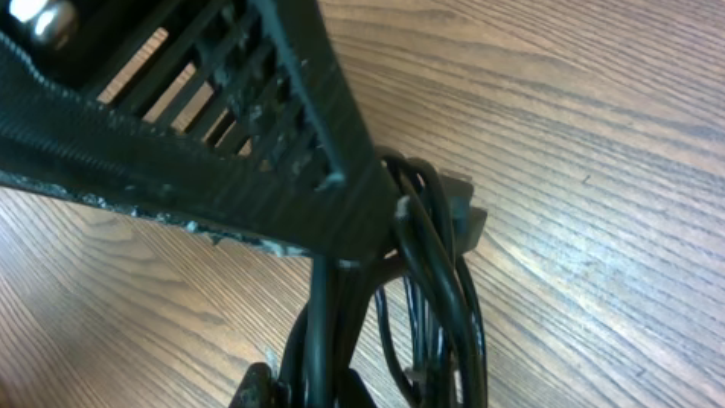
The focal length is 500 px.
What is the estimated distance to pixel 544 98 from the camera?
1.093 feet

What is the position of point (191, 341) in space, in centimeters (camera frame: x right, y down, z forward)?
(-13.2, 10.6, 36.9)

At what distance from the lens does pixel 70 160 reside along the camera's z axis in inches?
2.21

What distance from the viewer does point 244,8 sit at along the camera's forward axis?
7.3 centimetres

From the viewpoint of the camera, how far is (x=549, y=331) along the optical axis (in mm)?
302

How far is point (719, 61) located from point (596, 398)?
0.690 feet

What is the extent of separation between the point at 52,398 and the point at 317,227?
436 mm

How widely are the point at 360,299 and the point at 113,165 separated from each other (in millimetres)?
57

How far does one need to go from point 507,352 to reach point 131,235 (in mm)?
309

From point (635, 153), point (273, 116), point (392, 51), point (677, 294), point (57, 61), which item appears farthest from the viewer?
point (392, 51)

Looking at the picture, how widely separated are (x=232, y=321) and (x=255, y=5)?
324 mm

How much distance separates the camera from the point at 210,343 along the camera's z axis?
0.36 meters

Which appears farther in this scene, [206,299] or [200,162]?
[206,299]

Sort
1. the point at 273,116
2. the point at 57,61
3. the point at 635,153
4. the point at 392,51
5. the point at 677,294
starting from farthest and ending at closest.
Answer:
the point at 392,51 → the point at 635,153 → the point at 677,294 → the point at 273,116 → the point at 57,61

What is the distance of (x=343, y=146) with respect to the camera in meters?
0.09

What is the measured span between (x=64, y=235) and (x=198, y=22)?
445mm

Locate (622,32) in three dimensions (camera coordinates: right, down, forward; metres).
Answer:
(0.164, -0.109, 0.328)

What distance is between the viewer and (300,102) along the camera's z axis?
8.0cm

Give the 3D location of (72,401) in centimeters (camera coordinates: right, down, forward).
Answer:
(-24.3, 16.6, 39.0)

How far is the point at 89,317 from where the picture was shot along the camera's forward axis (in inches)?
15.86

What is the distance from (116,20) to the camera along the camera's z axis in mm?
60

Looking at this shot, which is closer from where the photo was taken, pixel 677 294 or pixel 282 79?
pixel 282 79

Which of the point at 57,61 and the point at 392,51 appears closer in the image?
the point at 57,61
